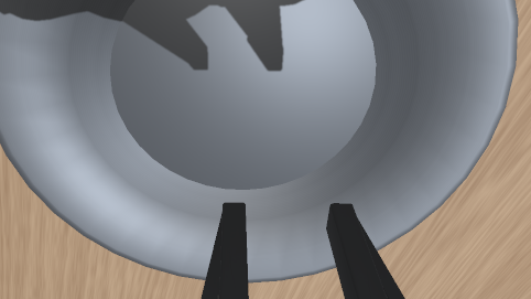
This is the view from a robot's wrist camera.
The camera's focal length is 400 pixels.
How far left/right must the TCP travel to sit in line with the plate located at (245,44) in cm? Answer: left by 1.0
In the wrist-mounted camera's picture, how far above or below the tool's aim does the plate located at (245,44) appear in cm? Answer: up by 2.5
From this vantage point, how far off is the plate located at (245,44) in cm? Number only. Answer: 15.6
